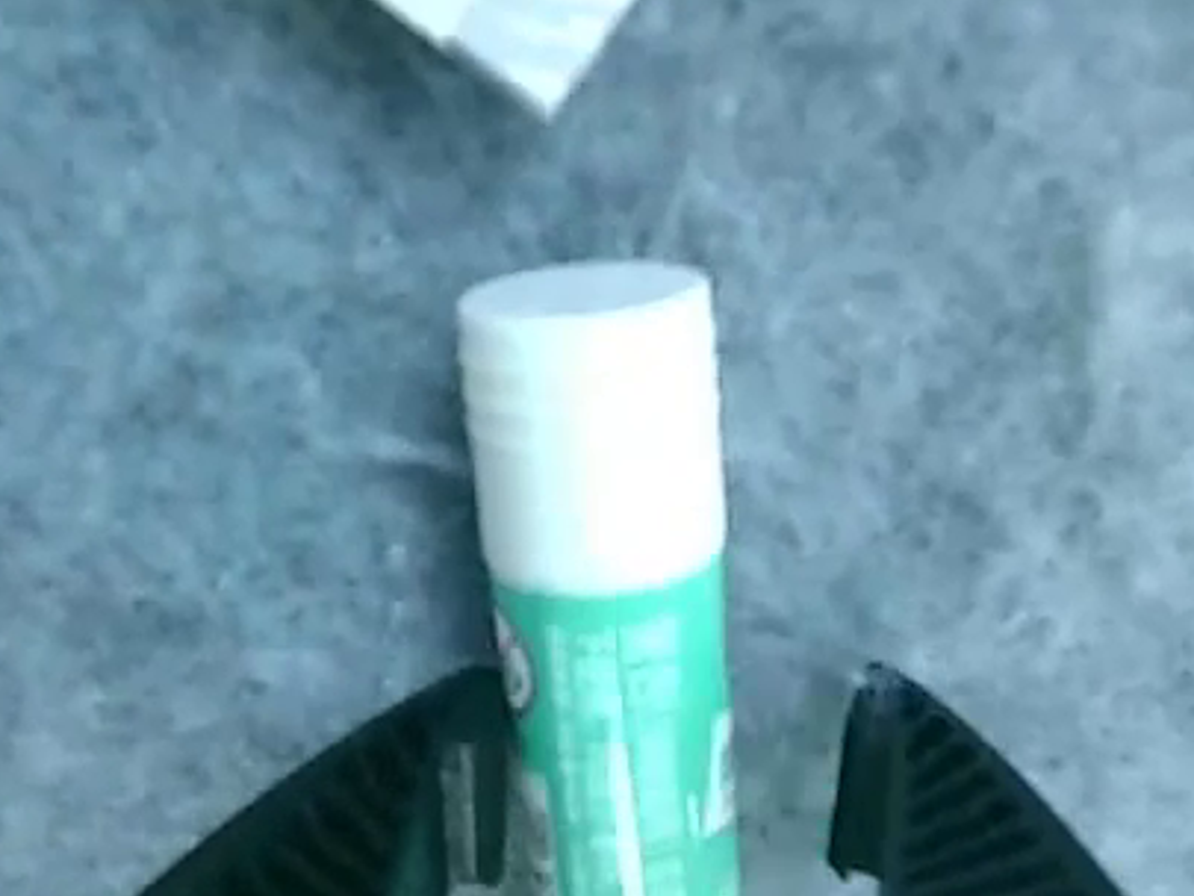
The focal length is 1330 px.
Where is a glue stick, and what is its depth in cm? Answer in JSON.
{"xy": [591, 372], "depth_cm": 9.6}
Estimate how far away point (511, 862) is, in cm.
12.9
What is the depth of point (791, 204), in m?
0.113
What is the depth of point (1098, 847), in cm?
13.4
